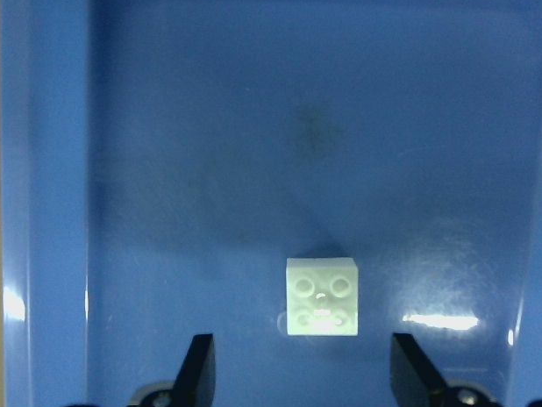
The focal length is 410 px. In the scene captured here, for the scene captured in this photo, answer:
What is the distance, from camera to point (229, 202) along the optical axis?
20.4 centimetres

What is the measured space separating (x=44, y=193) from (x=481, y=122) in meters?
0.216

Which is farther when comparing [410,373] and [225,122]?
[225,122]

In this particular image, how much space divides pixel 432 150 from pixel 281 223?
82 millimetres

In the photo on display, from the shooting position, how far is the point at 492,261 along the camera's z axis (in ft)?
0.667

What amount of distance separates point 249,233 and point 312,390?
8.9 cm

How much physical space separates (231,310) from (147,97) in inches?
4.51

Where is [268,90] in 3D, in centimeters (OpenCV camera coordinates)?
(-0.1, -5.5, 19.7)

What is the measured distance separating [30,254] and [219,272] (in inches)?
3.64

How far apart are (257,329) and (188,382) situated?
0.093m

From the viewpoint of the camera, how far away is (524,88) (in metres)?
0.193

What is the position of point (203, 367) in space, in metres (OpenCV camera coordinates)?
(-0.021, 0.052, 0.130)

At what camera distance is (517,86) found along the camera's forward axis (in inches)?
7.58

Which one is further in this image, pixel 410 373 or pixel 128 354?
pixel 128 354

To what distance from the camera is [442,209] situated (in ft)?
0.658

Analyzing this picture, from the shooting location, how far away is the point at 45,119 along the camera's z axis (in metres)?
0.197

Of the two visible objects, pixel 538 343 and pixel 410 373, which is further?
pixel 538 343

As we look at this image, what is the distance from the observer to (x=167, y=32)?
0.196 meters

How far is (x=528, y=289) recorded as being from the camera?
20.5 cm

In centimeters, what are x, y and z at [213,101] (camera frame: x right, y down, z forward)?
(-2.8, -5.0, 19.8)

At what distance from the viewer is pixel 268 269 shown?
0.206m
